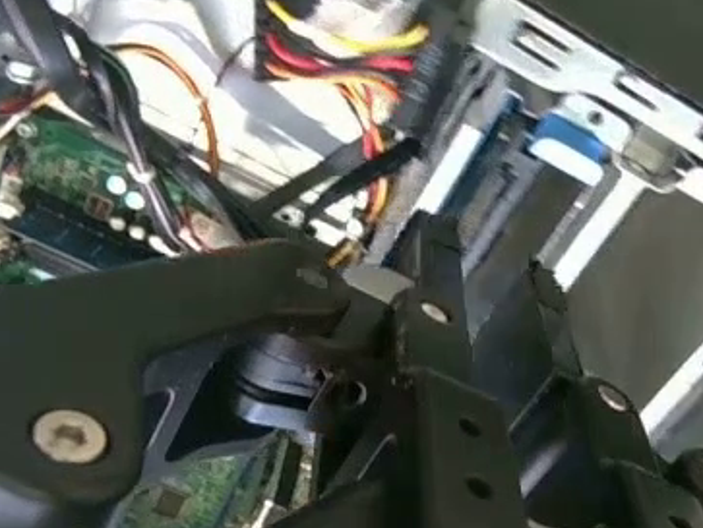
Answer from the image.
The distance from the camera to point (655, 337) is 249 mm.
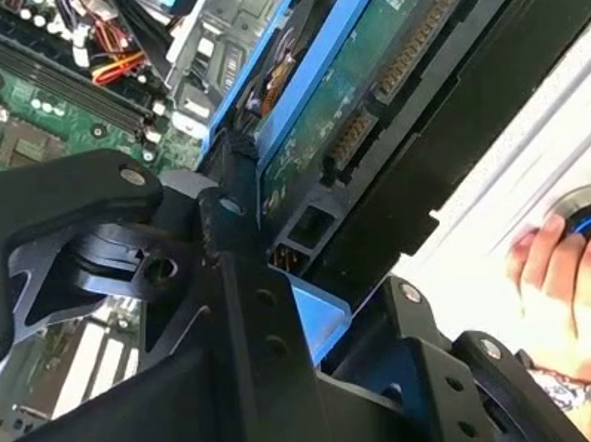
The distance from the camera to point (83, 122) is 399 mm.
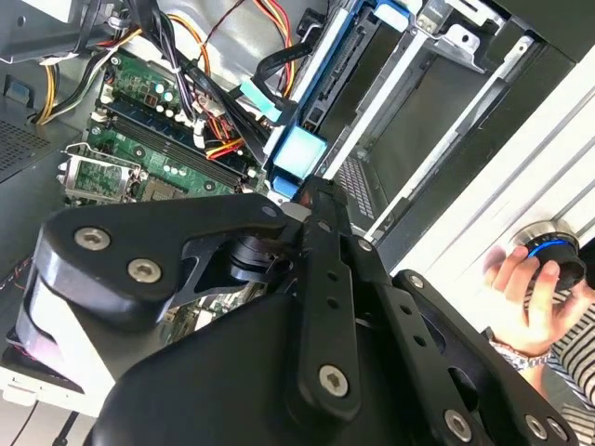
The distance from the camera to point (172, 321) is 434 mm.
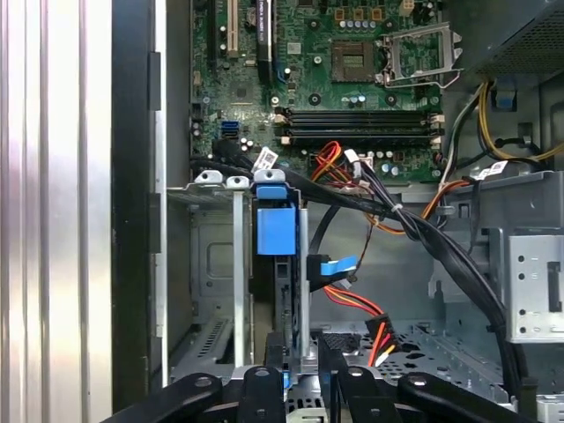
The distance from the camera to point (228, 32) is 324 mm.
